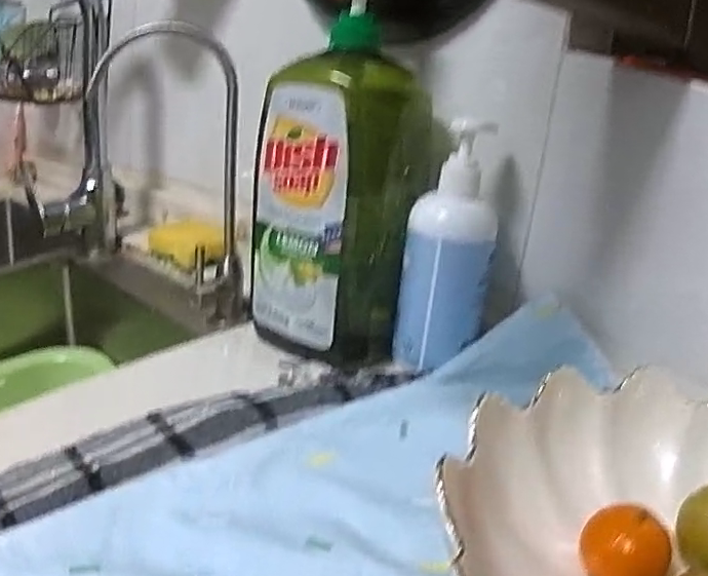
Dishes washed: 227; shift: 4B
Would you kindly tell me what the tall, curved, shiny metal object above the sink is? A kitchen faucet.
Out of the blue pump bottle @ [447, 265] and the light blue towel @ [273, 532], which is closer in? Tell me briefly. The light blue towel, by the look of it.
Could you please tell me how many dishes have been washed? So far, 227 dishes have been washed.
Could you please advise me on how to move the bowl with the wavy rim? Please lift it gently with support from underneath and keep it level so nothing rolls out.
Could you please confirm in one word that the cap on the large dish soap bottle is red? Green.
